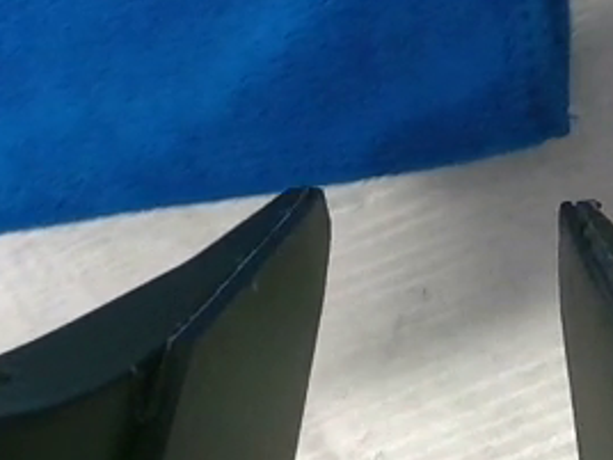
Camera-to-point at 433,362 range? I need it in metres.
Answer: 0.208
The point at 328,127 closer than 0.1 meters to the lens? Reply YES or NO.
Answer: NO
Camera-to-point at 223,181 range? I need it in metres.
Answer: 0.194
